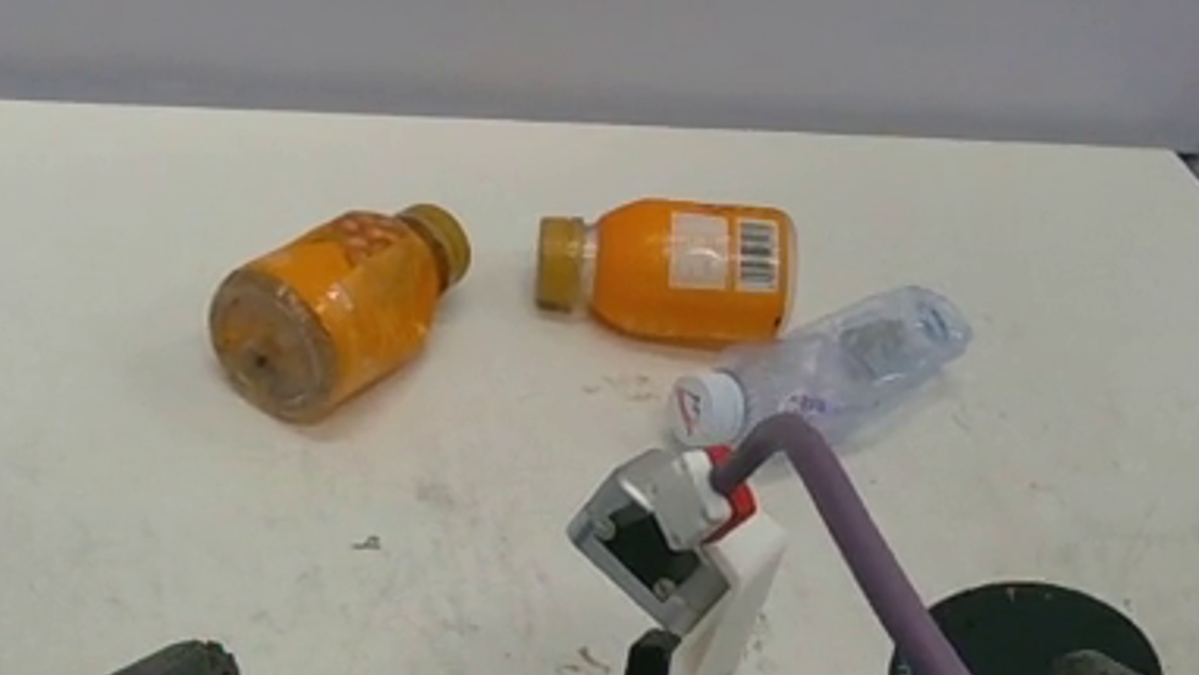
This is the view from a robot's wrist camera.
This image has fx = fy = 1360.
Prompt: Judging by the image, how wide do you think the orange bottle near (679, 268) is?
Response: 0.062m

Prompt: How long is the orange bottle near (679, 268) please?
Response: 0.117m

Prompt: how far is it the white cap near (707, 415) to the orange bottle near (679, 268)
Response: 0.077m

